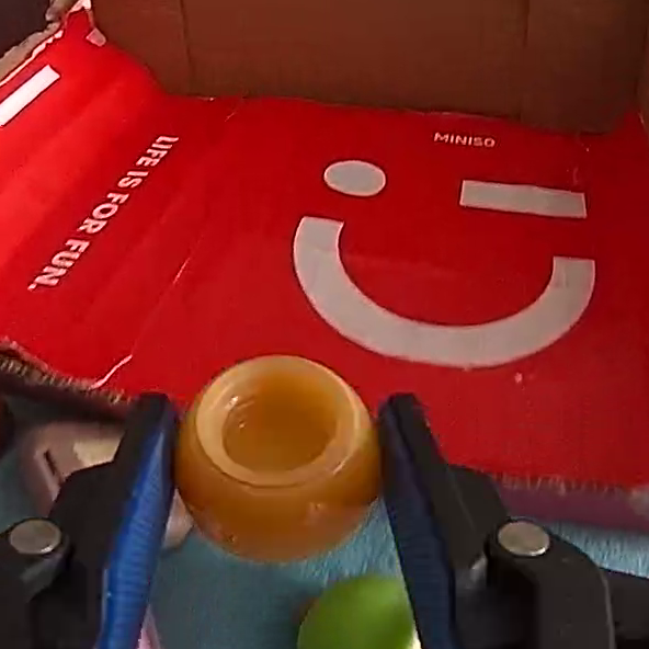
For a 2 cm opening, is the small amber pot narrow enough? No
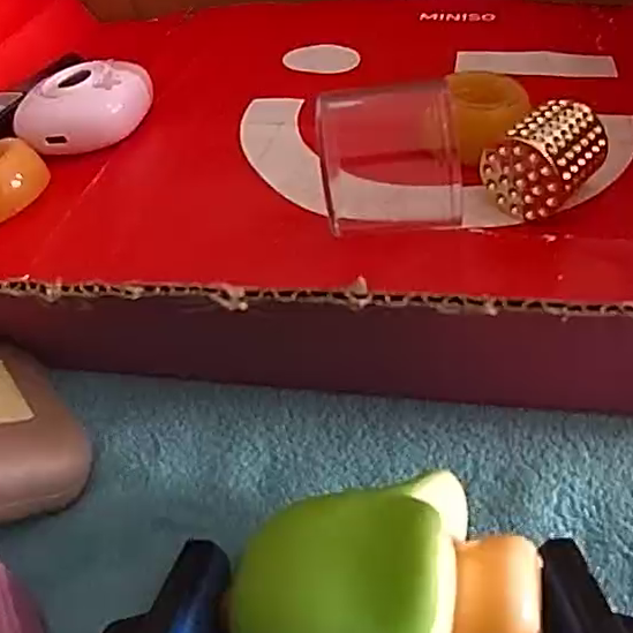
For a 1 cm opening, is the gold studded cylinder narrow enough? No
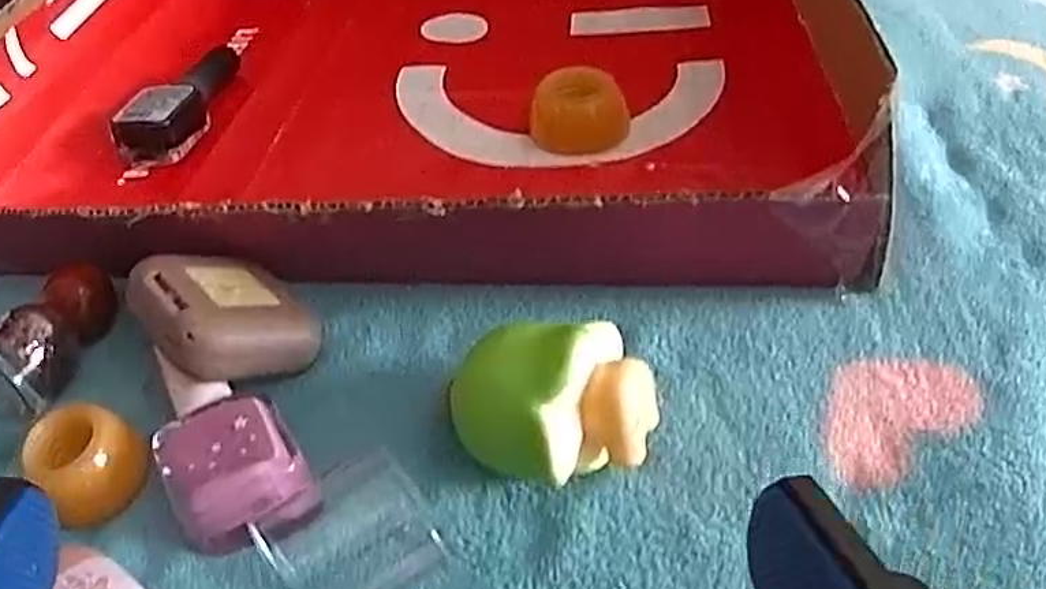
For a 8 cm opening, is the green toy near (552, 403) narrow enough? Yes
